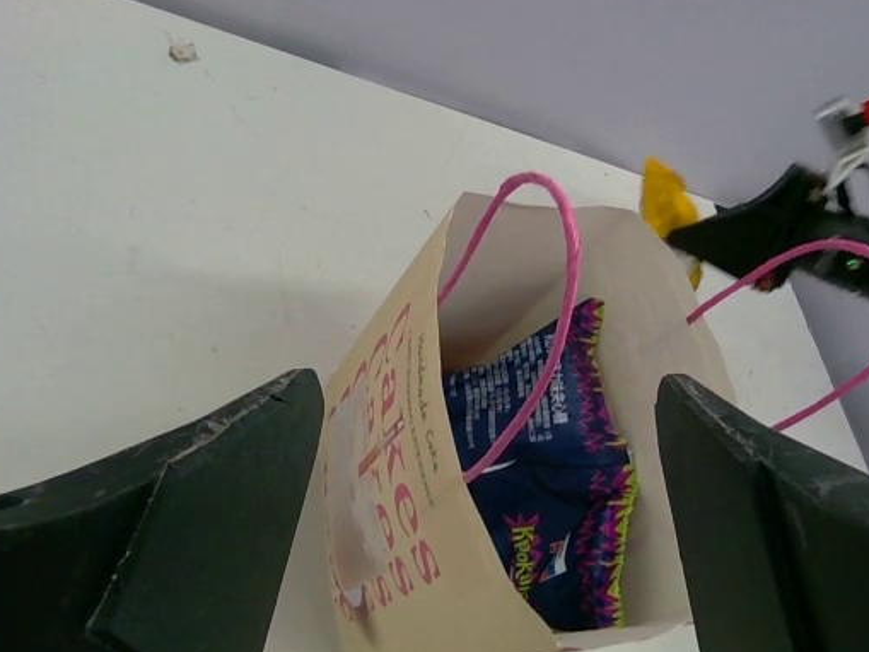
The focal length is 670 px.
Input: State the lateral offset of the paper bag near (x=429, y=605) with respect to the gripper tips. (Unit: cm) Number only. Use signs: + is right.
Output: -3.0
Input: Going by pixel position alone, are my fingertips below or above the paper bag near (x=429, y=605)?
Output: above
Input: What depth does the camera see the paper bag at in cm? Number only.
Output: 29.2
